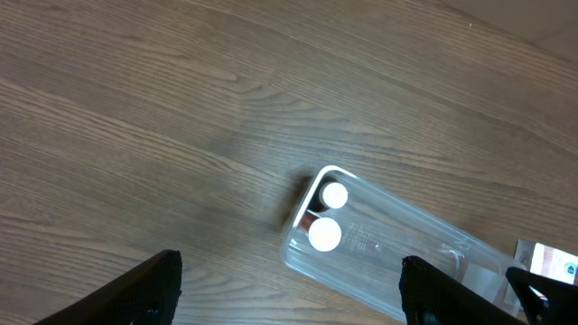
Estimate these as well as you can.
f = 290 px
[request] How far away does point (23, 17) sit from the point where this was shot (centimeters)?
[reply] ~39.6 cm
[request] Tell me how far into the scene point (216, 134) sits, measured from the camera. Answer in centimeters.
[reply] ~42.7 cm
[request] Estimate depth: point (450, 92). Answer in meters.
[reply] ~0.494 m
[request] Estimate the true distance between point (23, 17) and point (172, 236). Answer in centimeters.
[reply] ~35.9 cm
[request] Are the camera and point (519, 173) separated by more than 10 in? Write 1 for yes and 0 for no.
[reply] 1
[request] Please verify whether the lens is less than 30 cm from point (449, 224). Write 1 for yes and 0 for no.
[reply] 0
